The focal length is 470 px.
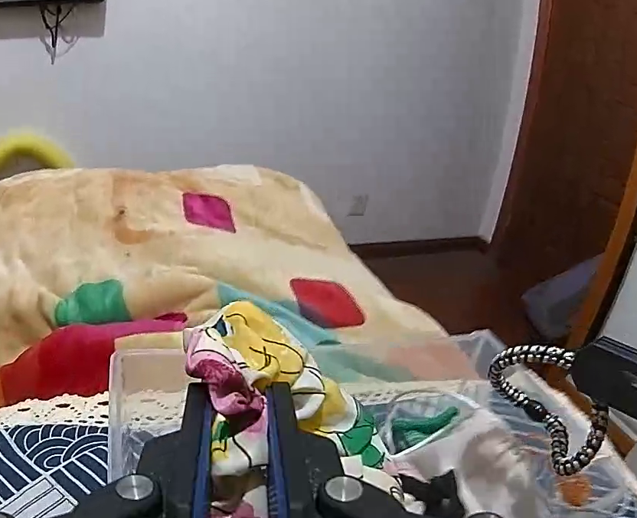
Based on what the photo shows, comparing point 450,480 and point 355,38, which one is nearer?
point 450,480

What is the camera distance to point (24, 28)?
105.8 centimetres

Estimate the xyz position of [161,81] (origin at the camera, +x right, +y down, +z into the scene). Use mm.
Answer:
(-479, -567, 1355)

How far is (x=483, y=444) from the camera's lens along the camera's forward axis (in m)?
0.209

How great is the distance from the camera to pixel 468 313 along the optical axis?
1822mm

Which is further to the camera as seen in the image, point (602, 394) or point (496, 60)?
point (496, 60)

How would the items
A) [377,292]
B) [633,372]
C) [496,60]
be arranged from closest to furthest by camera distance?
[633,372], [377,292], [496,60]

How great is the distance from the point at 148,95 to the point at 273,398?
4.768 feet

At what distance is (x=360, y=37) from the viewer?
161.8 cm

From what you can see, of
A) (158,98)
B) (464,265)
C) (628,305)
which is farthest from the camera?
(464,265)

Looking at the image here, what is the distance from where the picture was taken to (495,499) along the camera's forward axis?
191 millimetres

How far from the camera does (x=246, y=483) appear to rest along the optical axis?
0.099 m

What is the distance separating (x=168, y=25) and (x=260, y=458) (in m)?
1.478

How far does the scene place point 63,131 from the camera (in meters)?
1.263

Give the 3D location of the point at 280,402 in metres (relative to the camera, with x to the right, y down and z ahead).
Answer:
(-0.008, 0.034, 0.108)

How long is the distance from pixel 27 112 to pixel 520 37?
2.151m

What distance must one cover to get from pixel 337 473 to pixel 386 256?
6.876 ft

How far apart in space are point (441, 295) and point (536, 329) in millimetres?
432

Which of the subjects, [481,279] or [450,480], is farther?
[481,279]

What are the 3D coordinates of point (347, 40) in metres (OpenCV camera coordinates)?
(0.130, -0.798, 1.600)

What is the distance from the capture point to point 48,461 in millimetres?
230

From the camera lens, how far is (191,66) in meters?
1.380

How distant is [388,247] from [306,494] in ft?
6.895
